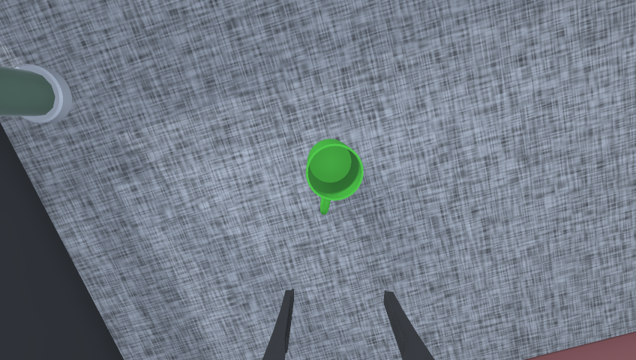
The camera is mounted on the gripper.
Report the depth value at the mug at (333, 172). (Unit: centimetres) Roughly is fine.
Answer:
Close to 49 centimetres.
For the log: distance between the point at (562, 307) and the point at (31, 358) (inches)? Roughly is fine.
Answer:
The distance is about 37 inches.
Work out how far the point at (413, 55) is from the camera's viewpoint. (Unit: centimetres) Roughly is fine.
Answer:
Maybe 46 centimetres.
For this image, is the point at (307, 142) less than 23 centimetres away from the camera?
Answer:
No
